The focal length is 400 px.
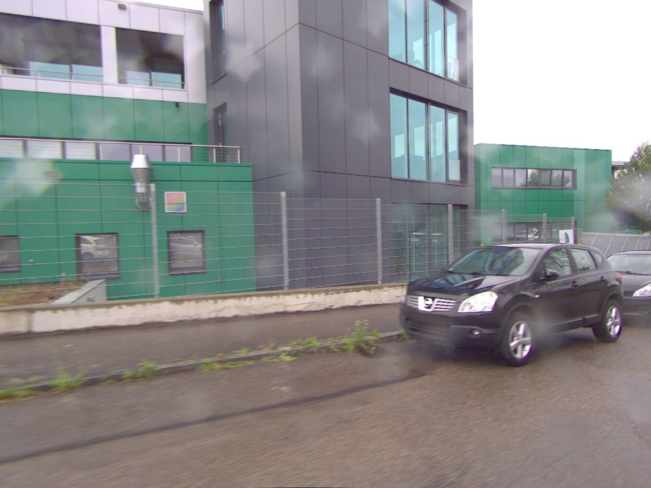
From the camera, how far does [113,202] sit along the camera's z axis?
12612mm

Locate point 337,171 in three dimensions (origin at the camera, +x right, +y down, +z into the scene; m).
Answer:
(0.37, -2.31, 13.22)

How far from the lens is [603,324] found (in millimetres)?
6779

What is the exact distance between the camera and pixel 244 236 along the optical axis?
14.2 meters

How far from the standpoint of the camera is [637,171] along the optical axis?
29.6 metres

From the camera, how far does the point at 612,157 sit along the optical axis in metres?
37.7

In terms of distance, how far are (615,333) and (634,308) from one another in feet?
5.31

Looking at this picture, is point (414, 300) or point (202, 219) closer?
point (414, 300)

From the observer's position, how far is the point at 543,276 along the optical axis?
19.3 ft

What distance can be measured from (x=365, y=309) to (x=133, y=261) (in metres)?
8.24

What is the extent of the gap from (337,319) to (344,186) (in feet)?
18.4

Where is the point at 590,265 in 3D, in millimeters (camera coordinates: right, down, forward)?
(4377, 351, 6855)

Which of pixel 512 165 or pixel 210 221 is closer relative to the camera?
pixel 210 221

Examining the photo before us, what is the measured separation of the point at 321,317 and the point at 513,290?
4.31 m

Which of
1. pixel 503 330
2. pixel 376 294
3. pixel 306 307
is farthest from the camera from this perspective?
pixel 376 294

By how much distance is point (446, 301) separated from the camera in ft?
17.7

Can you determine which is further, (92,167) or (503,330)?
(92,167)

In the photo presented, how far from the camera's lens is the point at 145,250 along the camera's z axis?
13020 mm

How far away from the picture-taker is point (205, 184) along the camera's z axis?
13.7 meters

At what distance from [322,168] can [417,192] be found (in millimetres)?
4931

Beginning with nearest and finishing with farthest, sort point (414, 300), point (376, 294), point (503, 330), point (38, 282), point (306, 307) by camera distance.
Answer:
point (503, 330), point (414, 300), point (306, 307), point (376, 294), point (38, 282)

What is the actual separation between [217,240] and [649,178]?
30700 millimetres

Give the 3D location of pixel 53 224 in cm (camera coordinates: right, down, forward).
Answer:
(-842, -57, 1204)
